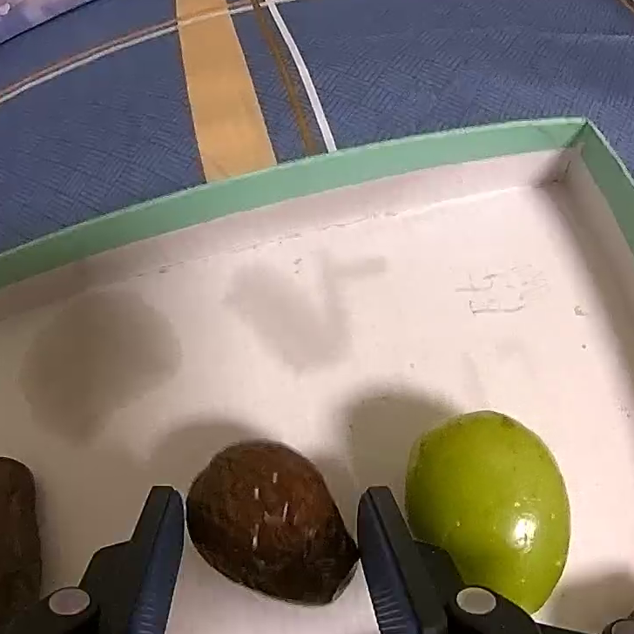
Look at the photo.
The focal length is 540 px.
The vertical direction in the picture that takes the wrinkled dark avocado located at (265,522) to the tray located at (327,306) is up.
the depth move for the wrinkled dark avocado to reach the tray located at (327,306), relative to the camera, is farther
